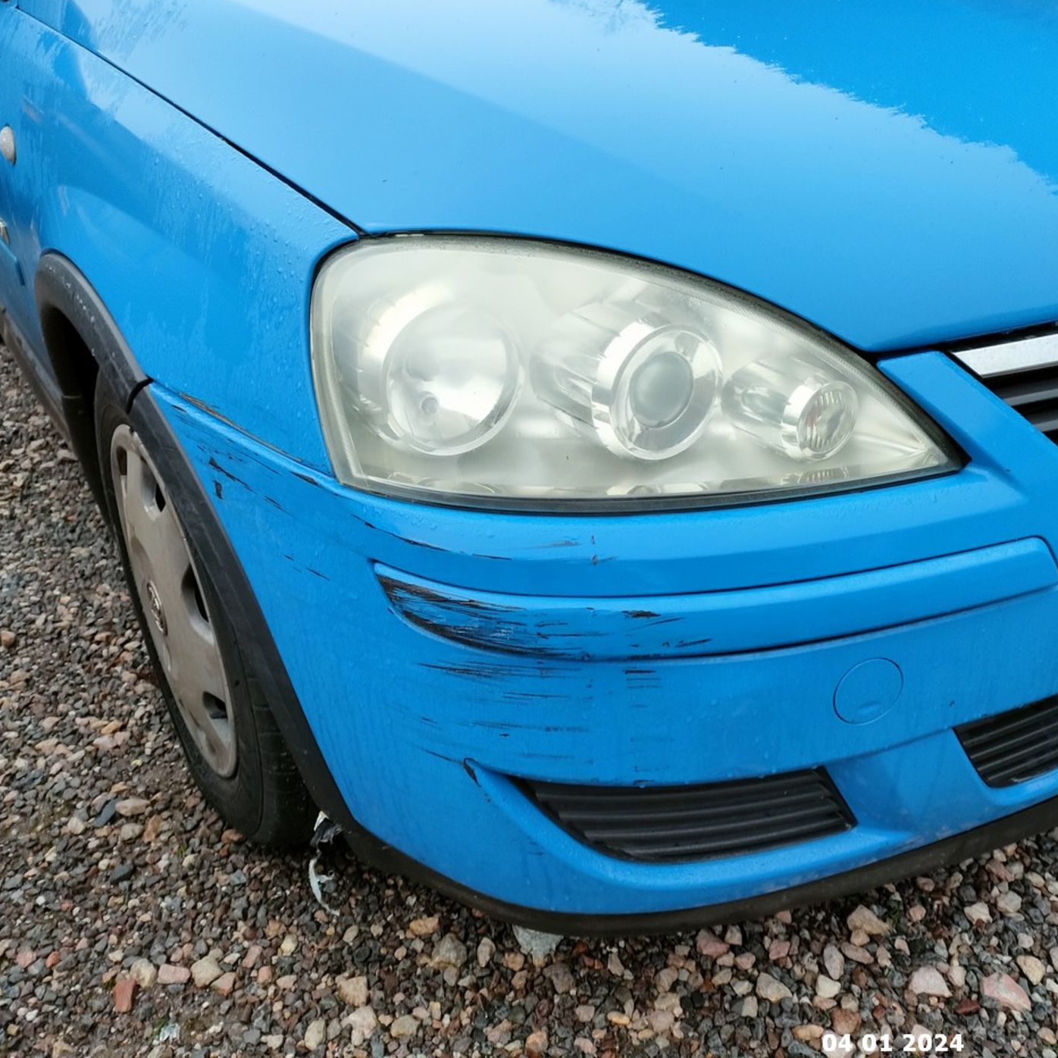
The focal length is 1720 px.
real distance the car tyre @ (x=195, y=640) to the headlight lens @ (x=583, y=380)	0.55 metres
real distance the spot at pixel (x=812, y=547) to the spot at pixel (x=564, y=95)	0.41 metres
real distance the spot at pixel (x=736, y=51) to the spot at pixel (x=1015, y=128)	0.24 metres
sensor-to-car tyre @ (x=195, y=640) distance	1.59 metres
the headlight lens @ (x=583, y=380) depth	1.25 metres
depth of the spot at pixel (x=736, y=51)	1.43 metres
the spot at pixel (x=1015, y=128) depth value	1.36 metres
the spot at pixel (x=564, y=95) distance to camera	1.34 metres
